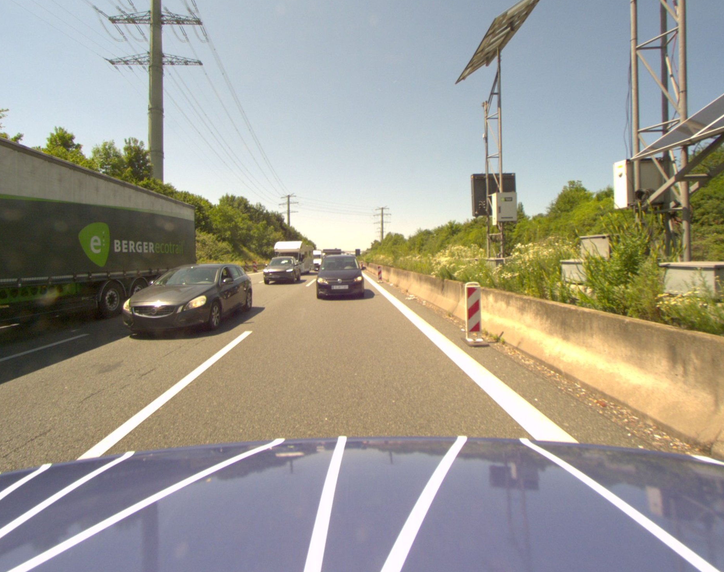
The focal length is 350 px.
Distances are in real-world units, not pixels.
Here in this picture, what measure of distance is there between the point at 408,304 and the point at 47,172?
10040 mm

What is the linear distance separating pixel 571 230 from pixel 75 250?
4453cm

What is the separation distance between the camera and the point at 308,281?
23865 millimetres

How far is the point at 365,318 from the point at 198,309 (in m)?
4.19

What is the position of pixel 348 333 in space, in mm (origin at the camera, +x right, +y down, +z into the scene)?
(-314, 1005, 7725)

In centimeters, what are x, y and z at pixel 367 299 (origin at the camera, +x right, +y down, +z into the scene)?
(17, 46, 1337)

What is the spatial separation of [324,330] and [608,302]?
5.40 m

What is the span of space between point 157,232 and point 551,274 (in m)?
11.7

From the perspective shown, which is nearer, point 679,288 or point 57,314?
point 679,288

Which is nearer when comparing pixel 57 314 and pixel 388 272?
pixel 57 314

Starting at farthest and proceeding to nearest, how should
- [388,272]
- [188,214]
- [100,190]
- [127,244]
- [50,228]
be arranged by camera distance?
[388,272], [188,214], [127,244], [100,190], [50,228]

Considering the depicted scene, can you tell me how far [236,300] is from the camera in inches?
357

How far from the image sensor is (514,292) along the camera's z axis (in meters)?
6.09

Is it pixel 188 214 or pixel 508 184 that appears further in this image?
pixel 188 214

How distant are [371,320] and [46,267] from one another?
7335 mm

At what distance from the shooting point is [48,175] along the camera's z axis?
7128 mm

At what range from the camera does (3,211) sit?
6153 mm

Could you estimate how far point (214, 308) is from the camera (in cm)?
774

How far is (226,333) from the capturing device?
312 inches

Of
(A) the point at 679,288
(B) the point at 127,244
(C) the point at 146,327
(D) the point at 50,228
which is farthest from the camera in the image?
(B) the point at 127,244

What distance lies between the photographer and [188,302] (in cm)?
710

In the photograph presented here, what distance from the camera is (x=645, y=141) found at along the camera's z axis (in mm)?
4233

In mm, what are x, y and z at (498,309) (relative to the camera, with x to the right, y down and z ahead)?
(2388, 403, 6454)
